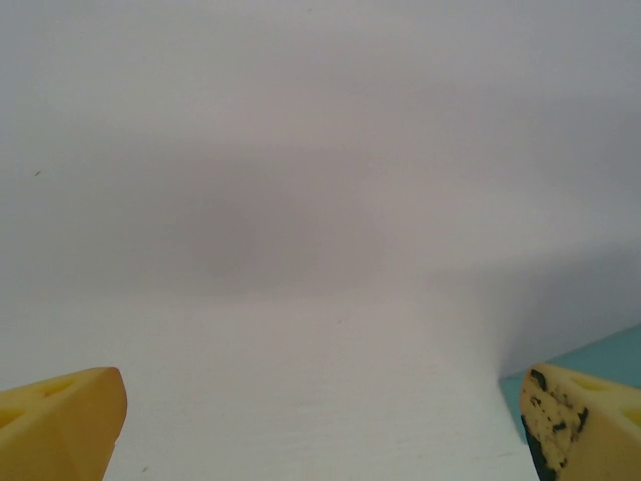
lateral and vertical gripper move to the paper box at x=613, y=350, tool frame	right by 8 inches, then down by 5 inches
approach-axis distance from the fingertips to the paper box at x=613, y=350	6 inches
